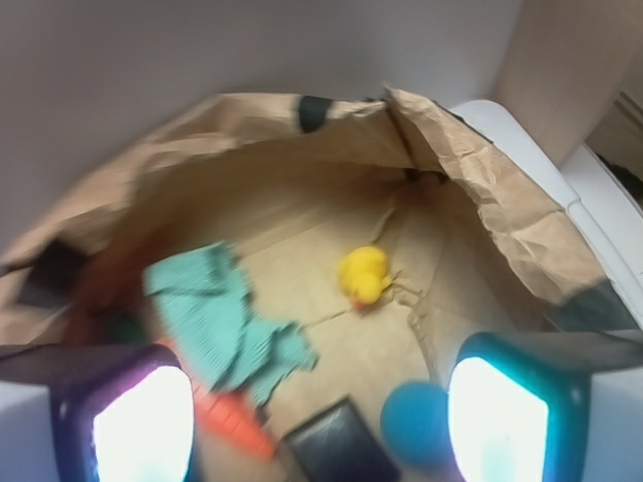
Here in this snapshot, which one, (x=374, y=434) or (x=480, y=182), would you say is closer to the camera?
(x=480, y=182)

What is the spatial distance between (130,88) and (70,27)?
0.036 meters

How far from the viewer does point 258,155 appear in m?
0.205

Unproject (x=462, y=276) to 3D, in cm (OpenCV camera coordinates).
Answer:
(8.8, 2.2, 21.4)

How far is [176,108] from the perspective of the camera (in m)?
0.174

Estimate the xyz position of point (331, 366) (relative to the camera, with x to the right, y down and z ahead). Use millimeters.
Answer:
(6, 77, 206)

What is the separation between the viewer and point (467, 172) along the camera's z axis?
0.128 meters

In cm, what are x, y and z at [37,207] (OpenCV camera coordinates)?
(-17.2, -2.1, 18.9)

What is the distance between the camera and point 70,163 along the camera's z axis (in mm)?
176

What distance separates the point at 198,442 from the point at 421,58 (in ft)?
0.872

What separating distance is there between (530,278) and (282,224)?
6.27 inches

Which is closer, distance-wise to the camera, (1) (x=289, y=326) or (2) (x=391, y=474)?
(2) (x=391, y=474)

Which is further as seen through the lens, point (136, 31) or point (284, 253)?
point (284, 253)

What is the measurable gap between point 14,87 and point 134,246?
106mm

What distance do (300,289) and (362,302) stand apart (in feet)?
0.153

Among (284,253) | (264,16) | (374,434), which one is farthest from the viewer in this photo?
(284,253)

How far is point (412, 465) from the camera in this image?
0.165m

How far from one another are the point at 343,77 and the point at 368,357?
6.57 inches

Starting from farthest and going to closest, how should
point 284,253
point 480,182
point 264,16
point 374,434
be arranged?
point 284,253 > point 374,434 > point 264,16 > point 480,182

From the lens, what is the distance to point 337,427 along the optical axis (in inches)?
6.85

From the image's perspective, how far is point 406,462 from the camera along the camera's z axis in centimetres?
16.5

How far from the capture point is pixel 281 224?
0.241 metres

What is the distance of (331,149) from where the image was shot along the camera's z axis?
187 mm
